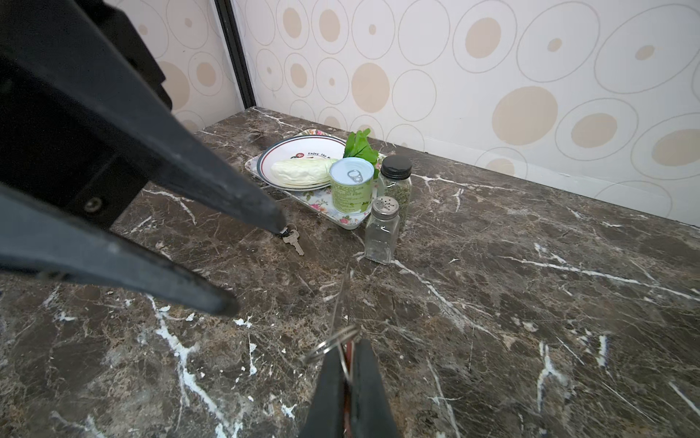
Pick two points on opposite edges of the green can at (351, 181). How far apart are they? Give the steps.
Physical span ≈ 9.0 cm
Endpoints: (351, 157), (351, 213)
Span in pixels = 213 − 157 = 56 px
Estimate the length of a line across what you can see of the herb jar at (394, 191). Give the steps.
Physical span ≈ 4.9 cm
Endpoints: (377, 190), (411, 193)
Span in pixels = √((411 − 377)² + (193 − 190)²) = 34 px
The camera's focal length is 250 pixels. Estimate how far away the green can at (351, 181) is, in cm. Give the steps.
Depth = focal length × physical span ÷ span in pixels = 250 × 9.0 ÷ 56 = 40.2 cm
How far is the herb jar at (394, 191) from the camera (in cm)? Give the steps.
Depth = focal length × physical span ÷ span in pixels = 250 × 4.9 ÷ 34 = 36.0 cm
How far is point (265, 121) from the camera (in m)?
0.712
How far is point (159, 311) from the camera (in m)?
0.307
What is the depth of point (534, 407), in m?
0.236
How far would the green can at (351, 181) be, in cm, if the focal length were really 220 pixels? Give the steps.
Depth = focal length × physical span ÷ span in pixels = 220 × 9.0 ÷ 56 = 35.4 cm
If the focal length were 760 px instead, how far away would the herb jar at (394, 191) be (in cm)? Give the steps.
Depth = focal length × physical span ÷ span in pixels = 760 × 4.9 ÷ 34 = 109.5 cm
